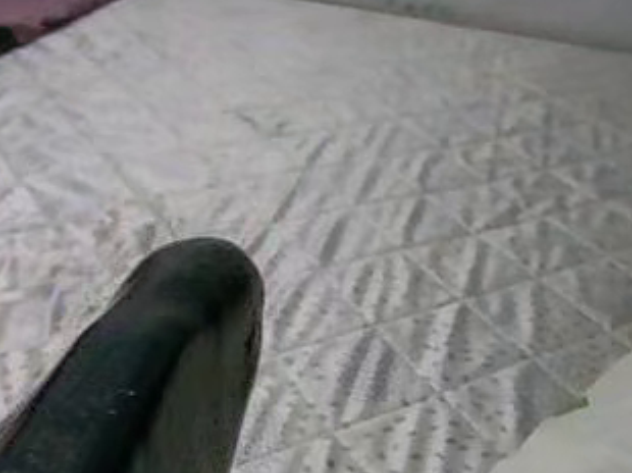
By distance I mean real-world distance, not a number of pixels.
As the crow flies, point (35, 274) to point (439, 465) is 41.4 cm.
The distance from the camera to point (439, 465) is 59.7 cm.
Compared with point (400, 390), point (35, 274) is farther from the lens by 12.7 cm.
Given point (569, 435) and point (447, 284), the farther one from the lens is point (447, 284).
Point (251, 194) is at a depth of 92.9 cm.
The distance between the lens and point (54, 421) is 6.8 cm.
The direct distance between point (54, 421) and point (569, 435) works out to 45.0 cm.
